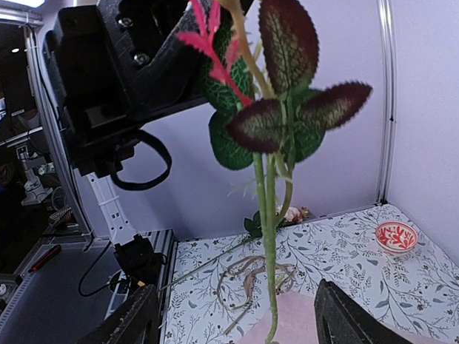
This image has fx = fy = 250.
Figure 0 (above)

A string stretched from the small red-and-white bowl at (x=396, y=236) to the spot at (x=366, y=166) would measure 27.1 centimetres.
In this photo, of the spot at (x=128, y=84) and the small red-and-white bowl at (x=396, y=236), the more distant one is the small red-and-white bowl at (x=396, y=236).
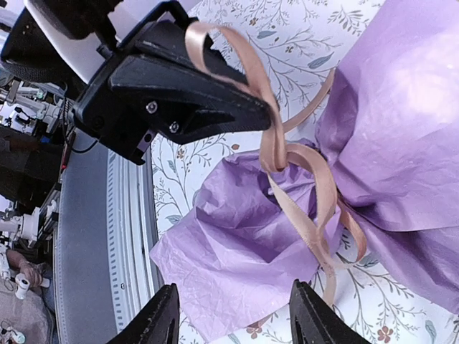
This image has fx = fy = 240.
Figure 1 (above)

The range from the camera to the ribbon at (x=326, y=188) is 13.8 centimetres.
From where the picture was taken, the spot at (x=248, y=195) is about 17.8 centimetres away.
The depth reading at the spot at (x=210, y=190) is 19.3 centimetres.
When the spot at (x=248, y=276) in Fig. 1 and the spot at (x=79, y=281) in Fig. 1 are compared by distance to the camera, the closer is the spot at (x=248, y=276) in Fig. 1.
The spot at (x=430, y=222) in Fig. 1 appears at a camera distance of 9.8 centimetres.
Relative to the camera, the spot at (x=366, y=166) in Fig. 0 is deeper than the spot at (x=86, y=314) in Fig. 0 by 26.7 centimetres.
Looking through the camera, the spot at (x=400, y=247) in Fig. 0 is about 51.8 centimetres away.
